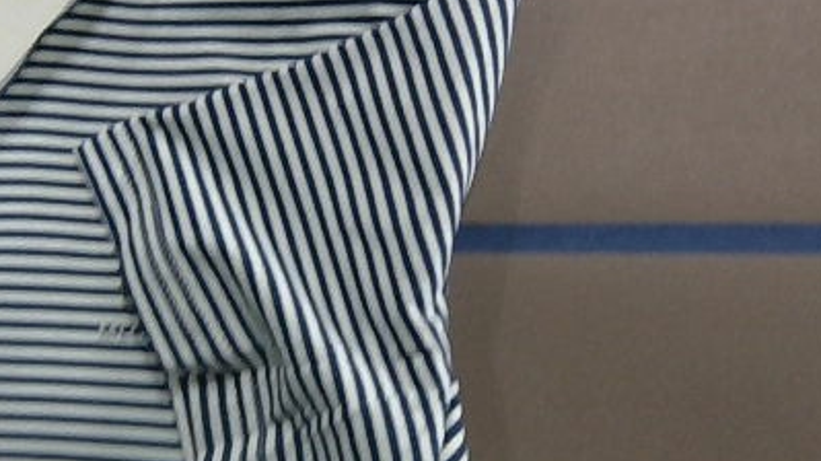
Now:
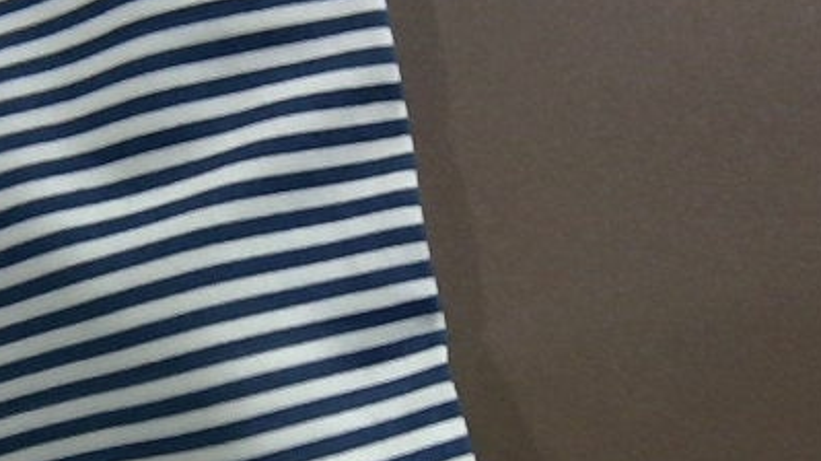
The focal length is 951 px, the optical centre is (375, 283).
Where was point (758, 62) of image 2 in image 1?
[734, 369]
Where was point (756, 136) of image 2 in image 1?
[726, 408]
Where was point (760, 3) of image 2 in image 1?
[741, 338]
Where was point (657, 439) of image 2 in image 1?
out of view
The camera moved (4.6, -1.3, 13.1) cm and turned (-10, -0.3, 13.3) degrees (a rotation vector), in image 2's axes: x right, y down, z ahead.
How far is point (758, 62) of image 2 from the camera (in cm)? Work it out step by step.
Same point in image 1: (734, 369)
Lens distortion: small
With the camera's turn undone = (734, 369) rotated by (10, 0.3, -13.3) degrees = (733, 118)
Shift in y = 118 - 62 = 56 px
Pixels from centre = 118 - 283 = -165 px
Depth = (focal length × move down - pixels from centre × move ahead) / shift = (951 × (-1.3) - (-165) × 13.1) / 56 = (-1236.3 - (-2161.5)) / 56 = 925.2 / 56 = 16.5 cm
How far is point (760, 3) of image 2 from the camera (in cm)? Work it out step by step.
Same point in image 1: (741, 338)
Lens distortion: small
With the camera's turn undone = (741, 338) rotated by (10, 0.3, -13.3) degrees = (735, 85)
Shift in y = 85 - 3 = 82 px
Pixels from centre = 85 - 283 = -198 px
Depth = (focal length × move down - pixels from centre × move ahead) / shift = (951 × (-1.3) - (-198) × 13.1) / 82 = (-1236.3 - (-2593.8)) / 82 = 1357.5 / 82 = 16.6 cm
